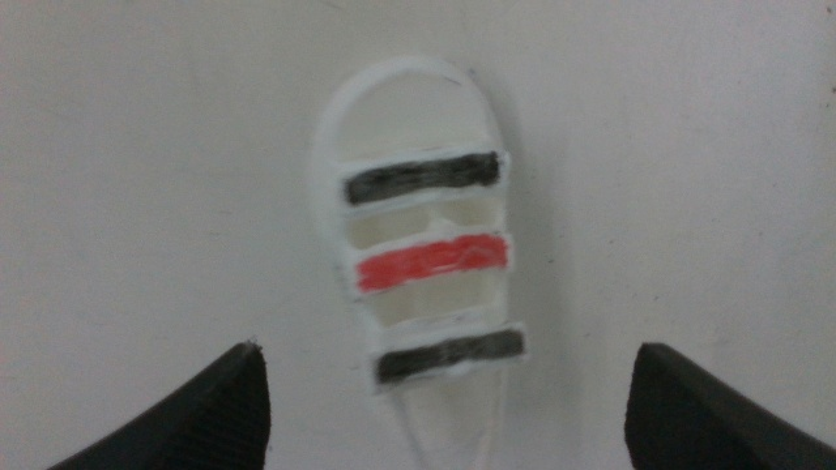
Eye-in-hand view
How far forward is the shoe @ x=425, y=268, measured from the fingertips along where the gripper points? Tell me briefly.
Estimated 3.1 cm.

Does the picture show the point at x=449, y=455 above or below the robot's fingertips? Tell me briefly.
The point at x=449, y=455 appears below the robot's fingertips in the picture.

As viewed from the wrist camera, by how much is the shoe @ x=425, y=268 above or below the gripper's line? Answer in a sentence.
I'd say 1.5 cm up.

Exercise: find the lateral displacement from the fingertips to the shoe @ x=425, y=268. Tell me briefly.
0.4 cm to the left, more or less.

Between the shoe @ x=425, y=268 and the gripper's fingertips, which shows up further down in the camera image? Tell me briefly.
In the camera image, the gripper's fingertips appear further down.

